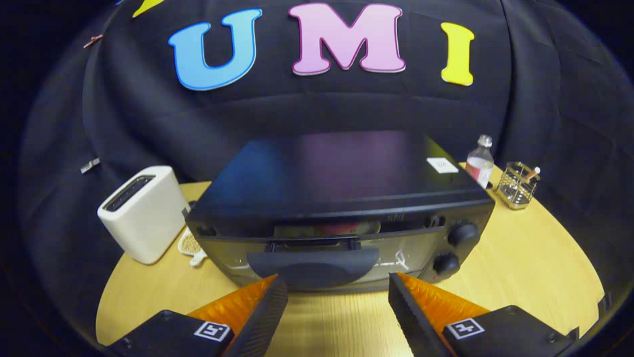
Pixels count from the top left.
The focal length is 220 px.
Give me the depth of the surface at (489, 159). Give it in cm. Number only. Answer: 38.6
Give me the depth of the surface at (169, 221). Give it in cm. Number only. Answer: 41.5
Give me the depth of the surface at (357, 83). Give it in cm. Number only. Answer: 67.2
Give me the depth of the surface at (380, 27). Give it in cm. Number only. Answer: 55.9
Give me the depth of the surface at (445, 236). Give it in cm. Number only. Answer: 19.2
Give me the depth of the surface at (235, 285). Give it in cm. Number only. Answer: 29.8
